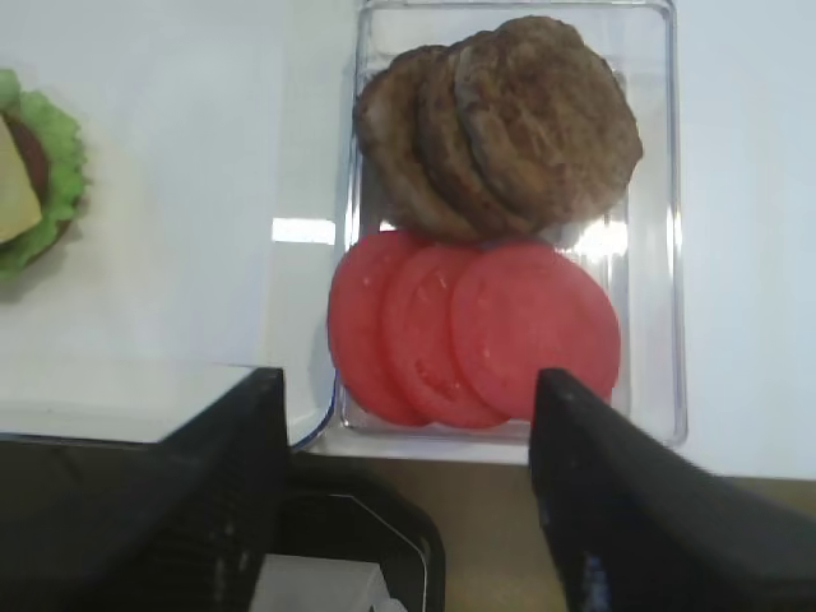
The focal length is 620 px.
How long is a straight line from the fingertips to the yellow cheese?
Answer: roughly 8.8 in
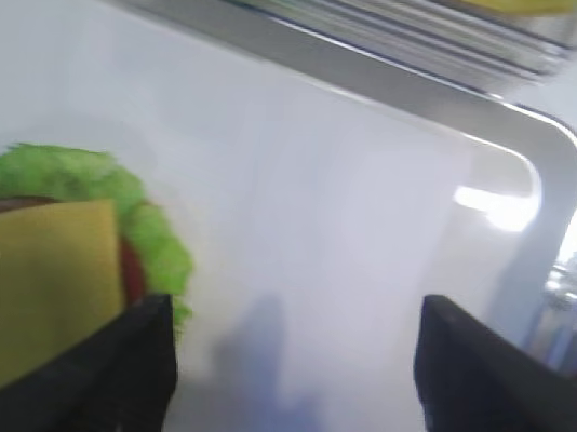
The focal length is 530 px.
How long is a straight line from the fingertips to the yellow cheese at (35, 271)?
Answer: roughly 4.7 in
